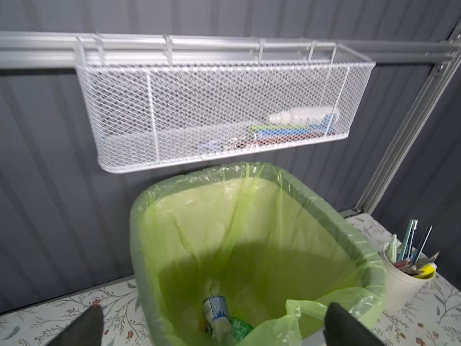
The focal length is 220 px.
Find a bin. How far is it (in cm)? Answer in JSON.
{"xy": [231, 227], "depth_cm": 42.5}
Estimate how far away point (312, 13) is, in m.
0.371
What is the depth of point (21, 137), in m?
0.323
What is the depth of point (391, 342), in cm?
46.1
